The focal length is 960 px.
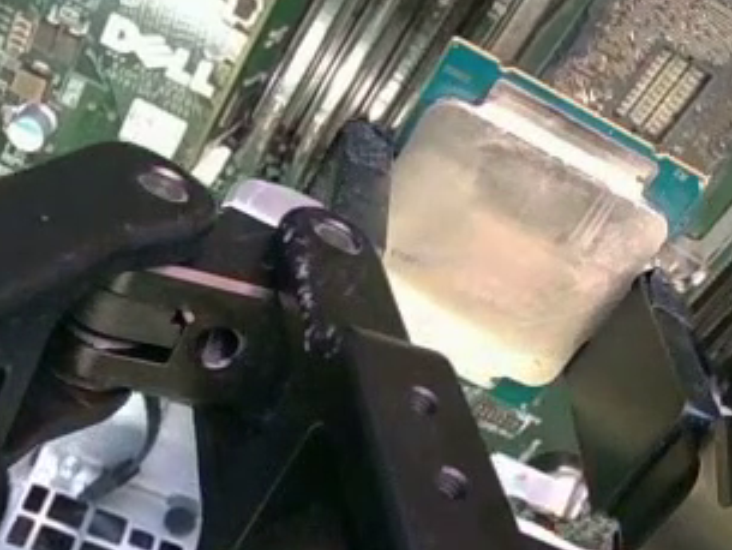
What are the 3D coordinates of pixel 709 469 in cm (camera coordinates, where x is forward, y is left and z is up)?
(11.1, -4.1, -2.3)

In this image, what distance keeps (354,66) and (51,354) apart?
0.419 feet

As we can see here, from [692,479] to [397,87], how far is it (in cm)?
12.4

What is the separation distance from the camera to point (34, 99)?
8.70 inches

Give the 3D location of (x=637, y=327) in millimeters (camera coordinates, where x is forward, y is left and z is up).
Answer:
(141, -41, -8)

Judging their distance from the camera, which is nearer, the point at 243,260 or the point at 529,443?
the point at 243,260

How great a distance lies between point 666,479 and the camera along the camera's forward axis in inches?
4.69

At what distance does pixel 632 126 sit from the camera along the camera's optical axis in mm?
212

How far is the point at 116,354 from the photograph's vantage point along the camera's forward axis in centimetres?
10.1

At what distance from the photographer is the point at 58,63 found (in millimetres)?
219

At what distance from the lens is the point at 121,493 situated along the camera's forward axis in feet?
1.022

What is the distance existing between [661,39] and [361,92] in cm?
6.6

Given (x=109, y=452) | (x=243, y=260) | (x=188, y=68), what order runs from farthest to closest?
(x=109, y=452), (x=188, y=68), (x=243, y=260)

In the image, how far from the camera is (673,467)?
0.389 feet

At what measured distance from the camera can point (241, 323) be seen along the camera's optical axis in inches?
4.14

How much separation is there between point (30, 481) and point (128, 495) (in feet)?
0.099

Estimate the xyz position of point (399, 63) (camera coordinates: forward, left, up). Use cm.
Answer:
(21.0, -0.8, 4.6)

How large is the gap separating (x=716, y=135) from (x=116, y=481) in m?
0.206

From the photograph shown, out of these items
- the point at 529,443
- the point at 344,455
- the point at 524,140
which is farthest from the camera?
the point at 529,443

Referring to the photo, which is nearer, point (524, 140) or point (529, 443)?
point (524, 140)

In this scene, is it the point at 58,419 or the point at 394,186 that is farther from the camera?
the point at 394,186

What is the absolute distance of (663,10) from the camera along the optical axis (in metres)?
0.197
